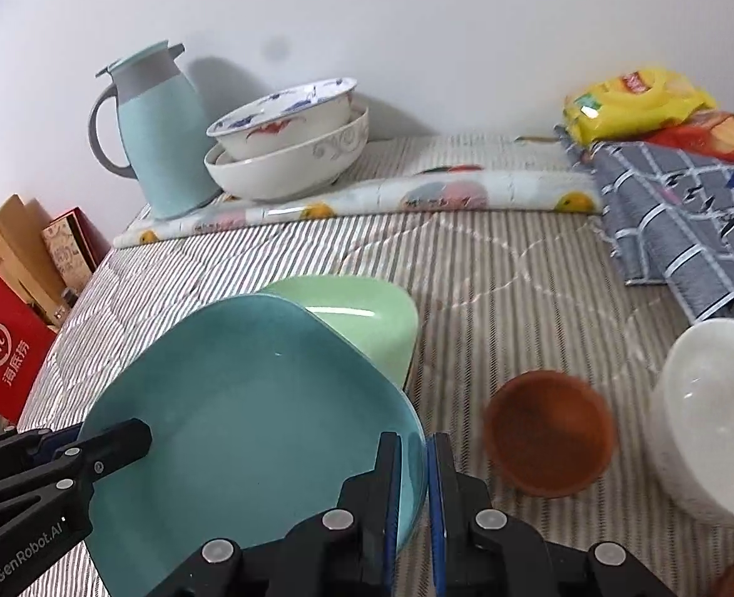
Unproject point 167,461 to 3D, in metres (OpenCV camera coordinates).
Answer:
(-0.095, 0.071, 0.150)

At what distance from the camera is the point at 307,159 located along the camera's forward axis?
13.87 inches

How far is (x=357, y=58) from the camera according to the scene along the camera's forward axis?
1.417ft

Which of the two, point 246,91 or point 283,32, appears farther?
point 246,91

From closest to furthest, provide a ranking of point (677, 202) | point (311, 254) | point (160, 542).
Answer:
1. point (160, 542)
2. point (677, 202)
3. point (311, 254)

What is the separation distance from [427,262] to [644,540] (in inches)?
10.08

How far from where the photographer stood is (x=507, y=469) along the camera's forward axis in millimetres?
164

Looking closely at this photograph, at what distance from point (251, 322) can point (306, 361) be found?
3.3 cm

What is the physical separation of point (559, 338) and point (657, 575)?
0.551 ft

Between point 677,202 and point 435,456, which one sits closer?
point 435,456

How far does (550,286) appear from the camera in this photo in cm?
27.0

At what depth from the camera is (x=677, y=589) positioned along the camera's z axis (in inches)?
4.25

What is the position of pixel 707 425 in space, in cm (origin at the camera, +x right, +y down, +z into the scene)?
(21.6, 7.5, 16.4)

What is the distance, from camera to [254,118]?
457mm

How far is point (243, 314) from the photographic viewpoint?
0.569ft

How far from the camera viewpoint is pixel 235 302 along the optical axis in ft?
0.567

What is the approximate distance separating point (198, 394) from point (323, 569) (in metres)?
0.129

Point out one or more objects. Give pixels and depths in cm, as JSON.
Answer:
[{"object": "white bowl", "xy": [287, 168], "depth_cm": 35.5}, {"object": "patterned bowl", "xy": [287, 118], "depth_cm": 33.9}, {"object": "teal jug", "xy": [156, 128], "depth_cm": 39.4}]
